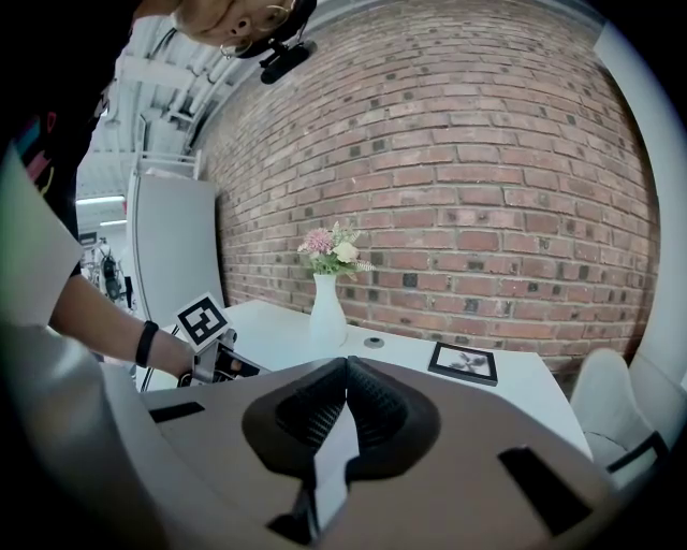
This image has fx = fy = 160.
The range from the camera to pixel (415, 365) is 34.3 cm.
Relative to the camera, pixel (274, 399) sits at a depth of 5.4 cm.
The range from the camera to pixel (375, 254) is 50.3 cm.
